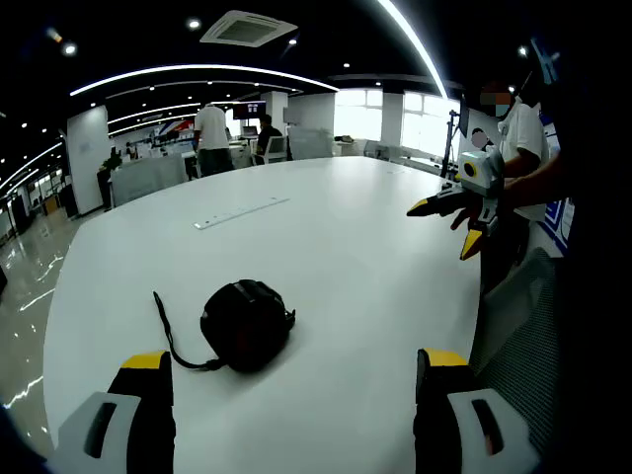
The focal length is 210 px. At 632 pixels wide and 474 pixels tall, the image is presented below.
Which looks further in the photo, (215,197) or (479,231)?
(215,197)

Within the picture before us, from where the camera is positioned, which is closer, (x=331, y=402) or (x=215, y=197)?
(x=331, y=402)

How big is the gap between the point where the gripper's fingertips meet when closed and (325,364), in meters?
0.113

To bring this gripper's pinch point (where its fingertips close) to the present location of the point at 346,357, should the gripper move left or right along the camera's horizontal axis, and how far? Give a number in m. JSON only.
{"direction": "right", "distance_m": 0.042}

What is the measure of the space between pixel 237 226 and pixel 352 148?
5465mm

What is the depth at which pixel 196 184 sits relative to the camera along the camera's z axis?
837 millimetres

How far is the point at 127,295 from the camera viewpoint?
0.260m

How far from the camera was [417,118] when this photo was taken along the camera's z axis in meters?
4.064

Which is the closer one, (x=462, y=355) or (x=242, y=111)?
(x=462, y=355)

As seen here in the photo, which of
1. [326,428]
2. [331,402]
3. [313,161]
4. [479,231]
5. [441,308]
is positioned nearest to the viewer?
[326,428]

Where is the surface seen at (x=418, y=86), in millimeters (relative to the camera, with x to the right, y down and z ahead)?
(2886, -4230, 3553)

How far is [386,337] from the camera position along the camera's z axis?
0.770 ft

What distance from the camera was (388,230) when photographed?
1.587 ft

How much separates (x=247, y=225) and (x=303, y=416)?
41.3 centimetres

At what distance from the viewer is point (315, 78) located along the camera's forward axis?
443.4 cm

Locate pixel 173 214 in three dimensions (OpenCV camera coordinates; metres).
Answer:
(-0.406, -0.110, 0.543)

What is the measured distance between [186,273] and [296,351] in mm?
238

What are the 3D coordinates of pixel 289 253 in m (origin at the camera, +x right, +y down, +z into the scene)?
(-0.030, 0.005, 0.389)

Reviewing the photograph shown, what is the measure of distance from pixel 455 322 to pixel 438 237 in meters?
0.297

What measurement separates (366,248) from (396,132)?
18.644ft

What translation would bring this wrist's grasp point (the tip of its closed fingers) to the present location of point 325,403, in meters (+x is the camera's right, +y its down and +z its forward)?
(0.016, 0.092, 0.051)

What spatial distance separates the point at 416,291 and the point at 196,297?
34.6 centimetres

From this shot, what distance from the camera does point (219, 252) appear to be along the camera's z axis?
1.259 feet

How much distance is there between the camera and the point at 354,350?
22.1 cm

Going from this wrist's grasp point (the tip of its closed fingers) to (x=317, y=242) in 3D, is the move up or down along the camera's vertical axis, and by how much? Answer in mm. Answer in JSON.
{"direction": "up", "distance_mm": 75}

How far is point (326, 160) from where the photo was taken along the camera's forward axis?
1.398 m

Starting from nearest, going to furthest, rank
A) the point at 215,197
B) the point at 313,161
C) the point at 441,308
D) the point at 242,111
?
the point at 441,308 < the point at 215,197 < the point at 313,161 < the point at 242,111
